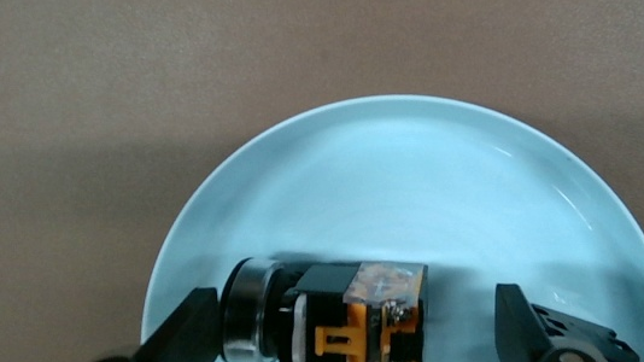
> Based on the wrist camera, what up or down move of the end effector aligns it with the light blue plate at (410,174)?
up: 4.1 centimetres
> Identify whether the light blue plate at (410,174) is left or right of the gripper in the image.
right
> In a straight line, how far is the orange switch at (350,327) from the fingertips?
approx. 2.3 centimetres
> Along the tool's pointing axis, how far past the tip is the light blue plate at (410,174)?
approx. 1.3 centimetres
